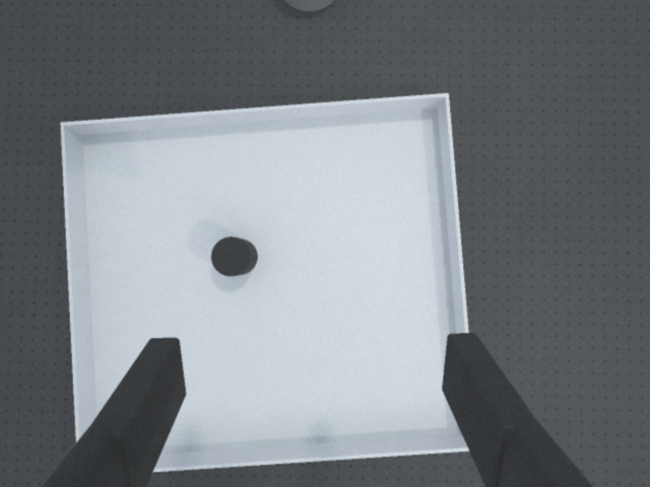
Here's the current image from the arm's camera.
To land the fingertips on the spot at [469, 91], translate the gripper 0.114 m to the right, 0.077 m up and 0.222 m forward.
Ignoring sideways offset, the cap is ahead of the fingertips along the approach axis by 0.159 m.
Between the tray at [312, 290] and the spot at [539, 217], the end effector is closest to the tray.
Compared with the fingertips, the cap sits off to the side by 0.052 m to the left.
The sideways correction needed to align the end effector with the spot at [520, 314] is 0.147 m to the right.
